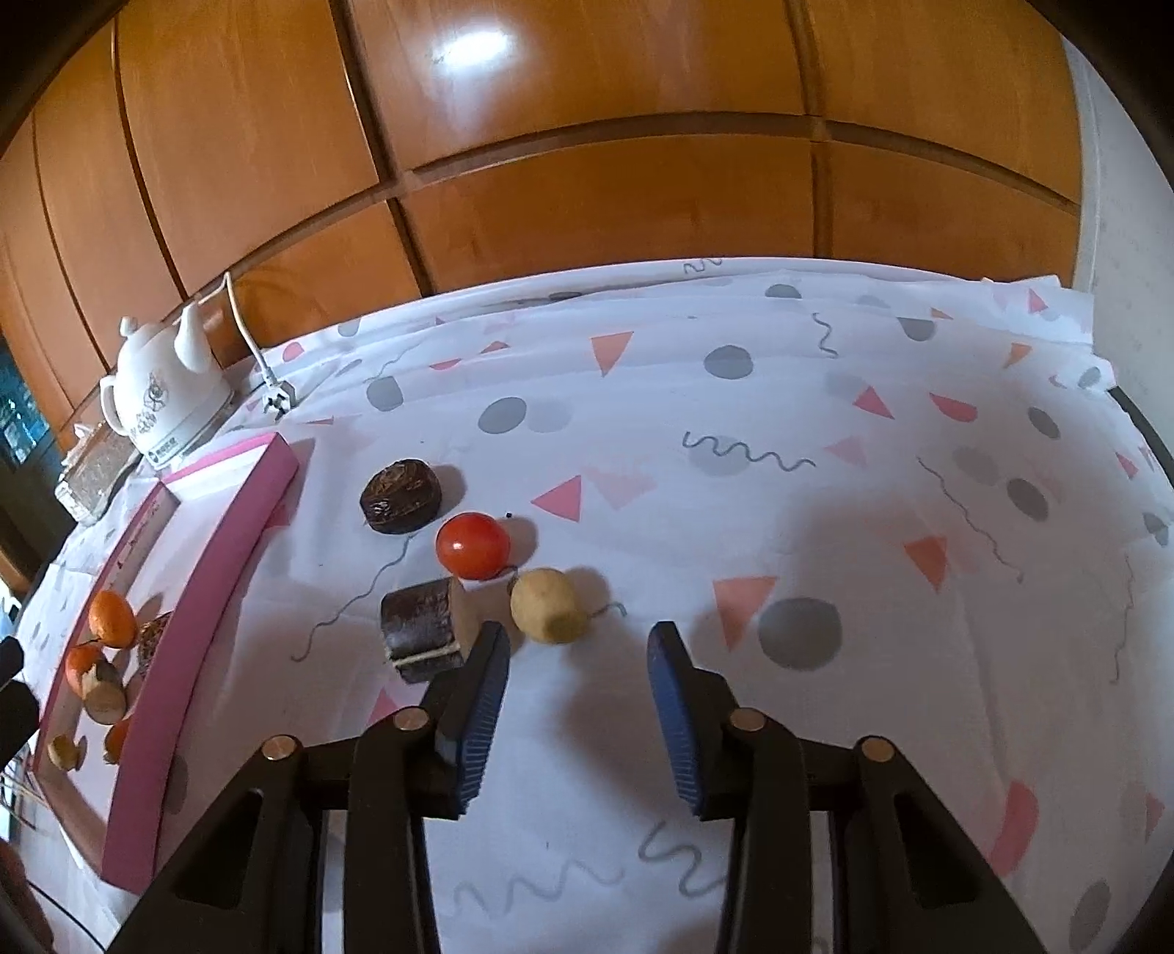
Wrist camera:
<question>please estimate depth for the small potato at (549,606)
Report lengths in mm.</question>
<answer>148 millimetres</answer>
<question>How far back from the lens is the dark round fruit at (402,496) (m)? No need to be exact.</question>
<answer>0.20 metres</answer>
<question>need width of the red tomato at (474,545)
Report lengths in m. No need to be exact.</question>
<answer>0.03 metres</answer>
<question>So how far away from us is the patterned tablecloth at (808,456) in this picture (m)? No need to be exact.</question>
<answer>0.20 metres</answer>
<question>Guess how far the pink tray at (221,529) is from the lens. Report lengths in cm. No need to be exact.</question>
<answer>19 centimetres</answer>
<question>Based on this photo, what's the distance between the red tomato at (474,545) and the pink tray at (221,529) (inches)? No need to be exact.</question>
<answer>6 inches</answer>
